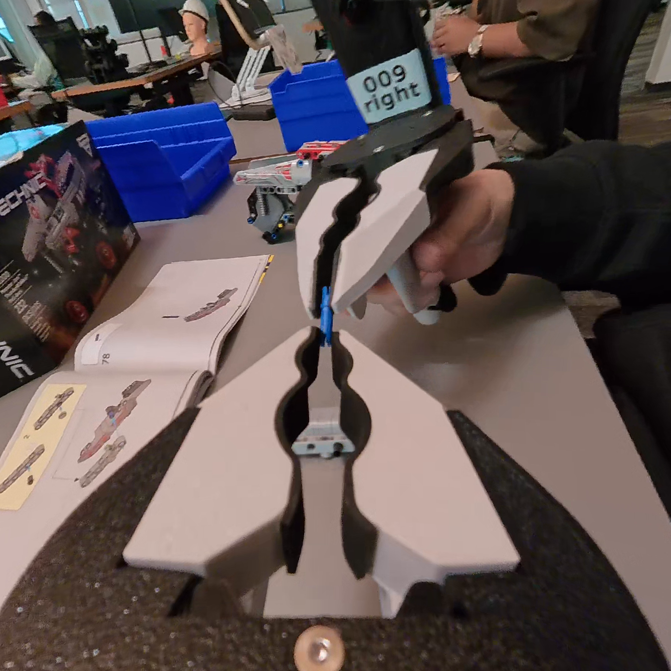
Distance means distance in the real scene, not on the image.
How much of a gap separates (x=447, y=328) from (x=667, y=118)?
11.685 feet

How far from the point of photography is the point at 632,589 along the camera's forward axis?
0.539ft

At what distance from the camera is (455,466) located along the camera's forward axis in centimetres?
8.0

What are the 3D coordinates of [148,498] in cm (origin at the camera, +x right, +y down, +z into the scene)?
(-3.4, 3.0, 7.0)

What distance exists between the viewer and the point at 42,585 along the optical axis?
5.6 cm

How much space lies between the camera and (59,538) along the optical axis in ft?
0.205

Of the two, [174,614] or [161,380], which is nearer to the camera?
[174,614]

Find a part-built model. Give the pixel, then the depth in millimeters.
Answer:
(279, 192), 440 millimeters

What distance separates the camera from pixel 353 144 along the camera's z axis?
0.251m

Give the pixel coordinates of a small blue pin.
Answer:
(324, 319)

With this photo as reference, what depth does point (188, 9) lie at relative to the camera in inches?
139.42

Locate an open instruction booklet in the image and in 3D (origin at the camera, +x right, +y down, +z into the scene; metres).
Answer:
[133,395], at (-0.144, 0.043, 0.279)

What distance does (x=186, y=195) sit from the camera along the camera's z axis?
1.835ft

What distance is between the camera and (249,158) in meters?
0.787

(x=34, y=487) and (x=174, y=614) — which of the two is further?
(x=34, y=487)

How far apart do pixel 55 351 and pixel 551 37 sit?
3.890 ft

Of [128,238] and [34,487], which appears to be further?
[128,238]

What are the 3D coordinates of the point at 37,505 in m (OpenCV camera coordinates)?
(-0.182, 0.104, 0.230)

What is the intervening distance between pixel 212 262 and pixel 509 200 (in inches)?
12.65

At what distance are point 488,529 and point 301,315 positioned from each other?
0.300 meters

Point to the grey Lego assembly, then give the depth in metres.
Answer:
(321, 441), 0.235 metres
